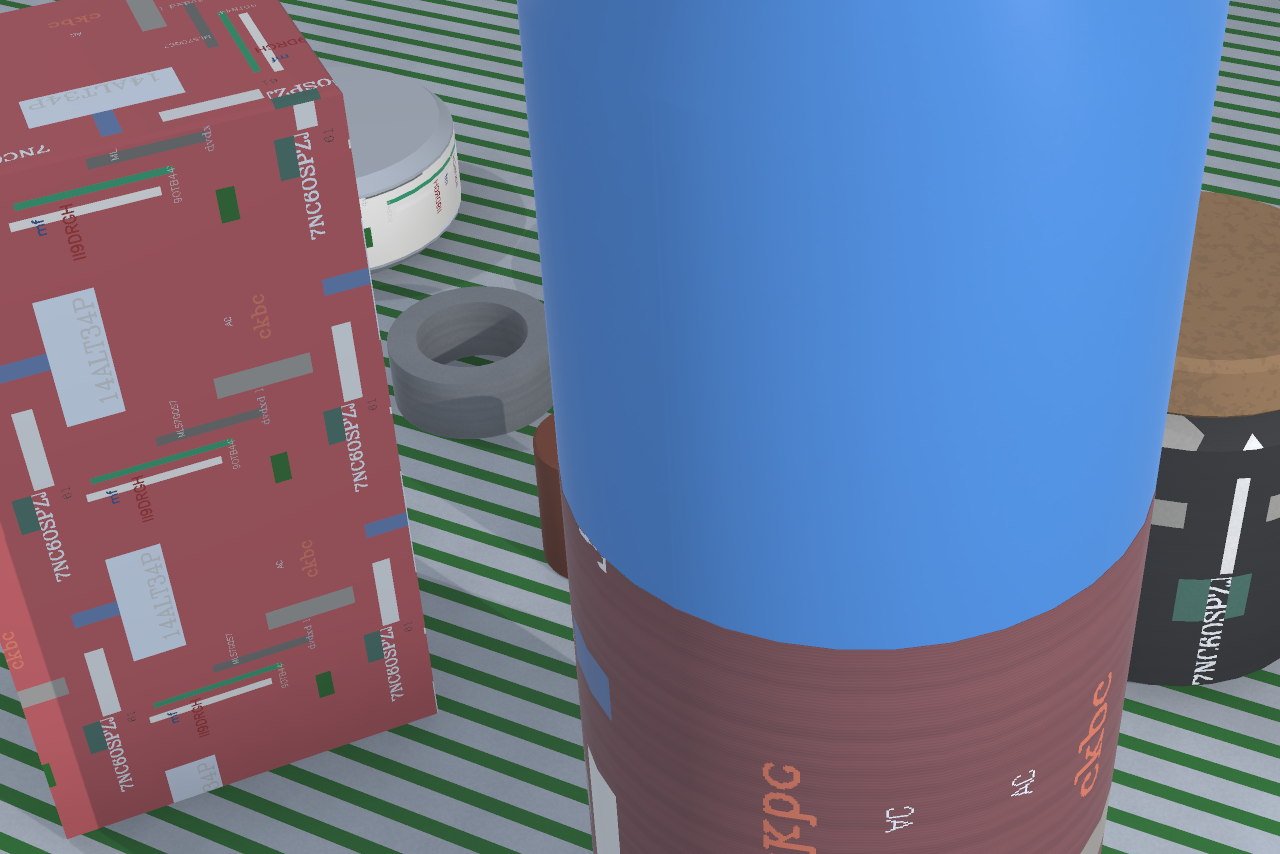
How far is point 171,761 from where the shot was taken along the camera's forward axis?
1.439ft

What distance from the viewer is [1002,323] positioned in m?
0.227

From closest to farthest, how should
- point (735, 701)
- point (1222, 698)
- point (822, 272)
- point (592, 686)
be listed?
1. point (822, 272)
2. point (735, 701)
3. point (592, 686)
4. point (1222, 698)

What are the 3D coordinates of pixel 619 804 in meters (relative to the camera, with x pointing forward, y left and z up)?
(0.306, 0.003, -0.059)

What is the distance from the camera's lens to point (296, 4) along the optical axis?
774 millimetres

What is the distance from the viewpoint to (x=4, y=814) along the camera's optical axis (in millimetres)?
447

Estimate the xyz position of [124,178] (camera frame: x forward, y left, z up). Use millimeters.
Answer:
(355, 93, 45)

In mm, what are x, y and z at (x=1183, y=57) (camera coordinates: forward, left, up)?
(221, -61, 42)

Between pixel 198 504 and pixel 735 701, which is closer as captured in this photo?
pixel 735 701

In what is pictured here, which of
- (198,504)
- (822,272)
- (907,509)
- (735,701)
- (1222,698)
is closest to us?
(822,272)

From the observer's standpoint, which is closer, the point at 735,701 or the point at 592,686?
the point at 735,701

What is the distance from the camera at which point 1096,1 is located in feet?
0.696

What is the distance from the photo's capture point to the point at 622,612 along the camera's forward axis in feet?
0.905

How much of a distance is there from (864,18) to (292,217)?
18.9 centimetres

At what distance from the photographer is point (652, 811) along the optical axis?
0.974 feet

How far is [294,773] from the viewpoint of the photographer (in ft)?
1.485

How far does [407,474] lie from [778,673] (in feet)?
0.944

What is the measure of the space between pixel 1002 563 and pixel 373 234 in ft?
1.260

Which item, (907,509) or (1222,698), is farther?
(1222,698)

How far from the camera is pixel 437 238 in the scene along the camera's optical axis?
2.049 ft

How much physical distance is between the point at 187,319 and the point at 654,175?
0.177 meters

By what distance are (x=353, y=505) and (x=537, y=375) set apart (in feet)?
0.443

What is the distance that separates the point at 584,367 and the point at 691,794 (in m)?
0.071
